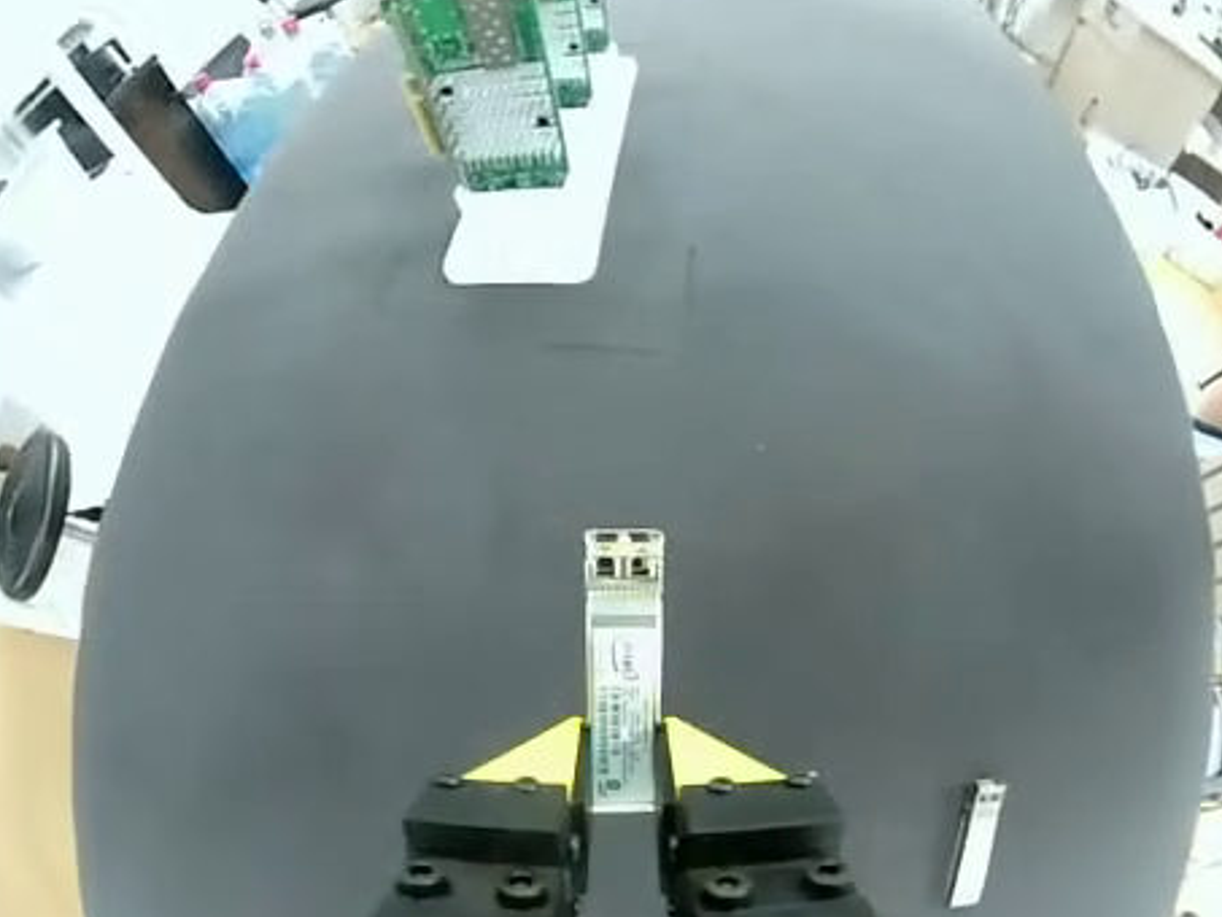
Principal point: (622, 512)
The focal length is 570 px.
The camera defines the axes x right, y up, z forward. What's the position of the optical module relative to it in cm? (0.0, -2.6, 10.3)
